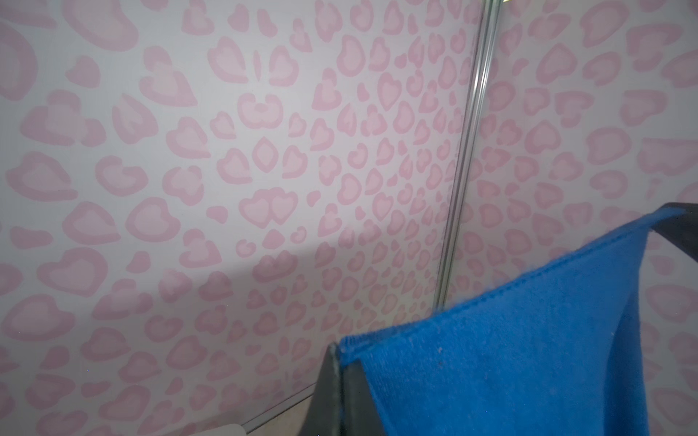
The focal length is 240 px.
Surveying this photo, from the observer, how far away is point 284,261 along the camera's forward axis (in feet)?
1.814

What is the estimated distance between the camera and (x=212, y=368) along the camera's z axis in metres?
0.528

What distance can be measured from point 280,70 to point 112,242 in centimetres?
38.2

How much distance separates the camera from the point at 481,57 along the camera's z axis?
65.4 centimetres

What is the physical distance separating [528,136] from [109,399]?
1.042m

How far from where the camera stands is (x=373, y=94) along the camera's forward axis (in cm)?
55.4

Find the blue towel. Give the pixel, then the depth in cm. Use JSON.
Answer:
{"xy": [529, 359], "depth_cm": 14.8}

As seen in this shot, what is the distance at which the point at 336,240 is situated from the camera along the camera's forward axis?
614 mm

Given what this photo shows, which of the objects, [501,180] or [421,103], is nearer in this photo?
[421,103]

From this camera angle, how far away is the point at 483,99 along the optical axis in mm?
688

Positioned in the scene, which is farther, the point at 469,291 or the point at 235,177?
the point at 469,291

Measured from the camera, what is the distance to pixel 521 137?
2.081ft

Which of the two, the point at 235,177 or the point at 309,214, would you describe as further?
the point at 309,214

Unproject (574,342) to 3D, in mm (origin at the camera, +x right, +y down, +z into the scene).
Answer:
(162, 80, 168)

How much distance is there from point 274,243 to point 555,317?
466 mm

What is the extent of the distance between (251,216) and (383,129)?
0.361 metres

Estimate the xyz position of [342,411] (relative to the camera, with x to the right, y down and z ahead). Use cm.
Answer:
(0.1, 5.0, 6.8)

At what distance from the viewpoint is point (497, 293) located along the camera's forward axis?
0.459 ft
